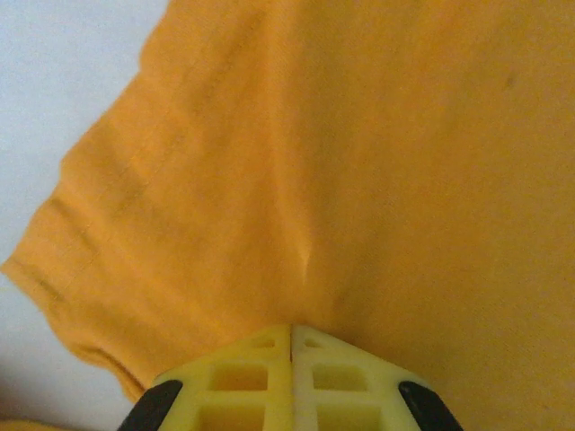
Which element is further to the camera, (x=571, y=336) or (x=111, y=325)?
(x=111, y=325)

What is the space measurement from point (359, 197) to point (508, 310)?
42 millimetres

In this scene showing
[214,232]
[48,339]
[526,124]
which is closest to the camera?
[526,124]

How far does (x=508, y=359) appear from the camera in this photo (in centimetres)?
8.3

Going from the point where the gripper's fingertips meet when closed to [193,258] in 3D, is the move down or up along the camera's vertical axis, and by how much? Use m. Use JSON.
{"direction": "up", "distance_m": 0.022}

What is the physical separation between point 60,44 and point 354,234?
0.311ft

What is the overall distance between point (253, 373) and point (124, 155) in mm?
68

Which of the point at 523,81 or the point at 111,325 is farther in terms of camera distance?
the point at 111,325

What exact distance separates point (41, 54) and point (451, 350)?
135 millimetres

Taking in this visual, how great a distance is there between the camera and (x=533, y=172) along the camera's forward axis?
0.241ft

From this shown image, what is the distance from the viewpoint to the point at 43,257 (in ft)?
0.374

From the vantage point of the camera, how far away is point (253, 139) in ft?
0.282

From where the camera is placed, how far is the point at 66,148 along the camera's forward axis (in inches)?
4.09

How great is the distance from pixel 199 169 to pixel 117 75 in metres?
0.035

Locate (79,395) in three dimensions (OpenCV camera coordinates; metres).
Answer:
(-0.075, 0.065, 0.126)

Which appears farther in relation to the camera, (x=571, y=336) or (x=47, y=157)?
(x=47, y=157)

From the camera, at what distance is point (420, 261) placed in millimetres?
83

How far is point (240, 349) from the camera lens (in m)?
0.076

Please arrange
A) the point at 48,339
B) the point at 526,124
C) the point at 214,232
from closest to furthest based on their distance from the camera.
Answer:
the point at 526,124
the point at 214,232
the point at 48,339

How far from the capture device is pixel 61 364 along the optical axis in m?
0.125

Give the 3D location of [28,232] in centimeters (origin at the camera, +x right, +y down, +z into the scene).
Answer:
(-8.4, 0.5, 11.4)

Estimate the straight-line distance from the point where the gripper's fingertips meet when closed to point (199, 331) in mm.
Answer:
28

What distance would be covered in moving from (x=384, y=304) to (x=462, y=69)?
56mm

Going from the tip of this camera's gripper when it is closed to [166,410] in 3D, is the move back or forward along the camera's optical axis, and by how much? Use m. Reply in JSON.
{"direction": "back", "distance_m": 0.039}

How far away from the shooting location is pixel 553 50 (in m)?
0.070

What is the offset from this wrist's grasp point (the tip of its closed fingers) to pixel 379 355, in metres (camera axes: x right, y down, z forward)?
(0.023, 0.002, -0.004)

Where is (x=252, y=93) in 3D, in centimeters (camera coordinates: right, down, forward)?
(-0.8, -3.0, 8.7)
